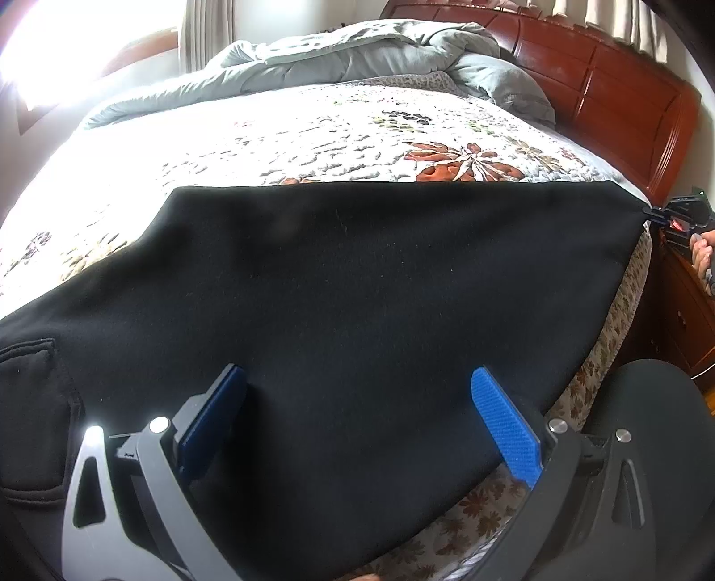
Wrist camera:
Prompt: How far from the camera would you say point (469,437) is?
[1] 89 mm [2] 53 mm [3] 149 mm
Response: 1

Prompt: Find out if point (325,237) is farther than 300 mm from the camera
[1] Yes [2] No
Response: 2

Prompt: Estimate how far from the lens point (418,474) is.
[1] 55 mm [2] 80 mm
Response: 2

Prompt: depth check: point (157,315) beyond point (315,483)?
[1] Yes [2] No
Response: 1

